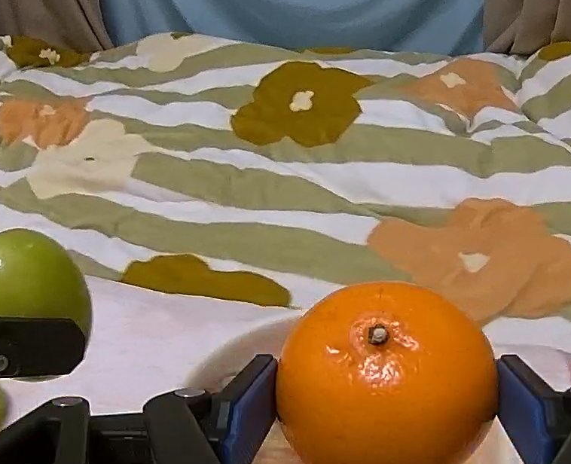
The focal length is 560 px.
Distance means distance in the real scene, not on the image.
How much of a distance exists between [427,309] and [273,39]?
153.0 cm

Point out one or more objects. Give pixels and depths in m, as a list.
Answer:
- bright orange (386, 387): 0.115 m

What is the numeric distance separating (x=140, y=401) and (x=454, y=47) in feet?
4.395

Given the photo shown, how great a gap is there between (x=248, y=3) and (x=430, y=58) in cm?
56.6

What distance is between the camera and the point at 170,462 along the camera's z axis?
3.00 inches

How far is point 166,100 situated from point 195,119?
0.126m

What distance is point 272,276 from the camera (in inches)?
28.17

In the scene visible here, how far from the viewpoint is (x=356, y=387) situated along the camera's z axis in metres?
0.116

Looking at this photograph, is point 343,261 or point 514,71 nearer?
point 343,261

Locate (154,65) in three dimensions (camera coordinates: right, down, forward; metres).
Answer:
(-0.328, -0.399, 1.301)

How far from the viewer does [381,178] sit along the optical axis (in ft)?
2.709

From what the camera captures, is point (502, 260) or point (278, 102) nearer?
point (502, 260)

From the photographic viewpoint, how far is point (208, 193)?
0.876 m

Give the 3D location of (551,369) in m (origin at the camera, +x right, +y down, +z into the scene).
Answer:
(0.178, 0.095, 0.344)

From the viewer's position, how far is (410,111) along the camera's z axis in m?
0.886

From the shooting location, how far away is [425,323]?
12.2cm

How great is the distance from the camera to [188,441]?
0.083 metres
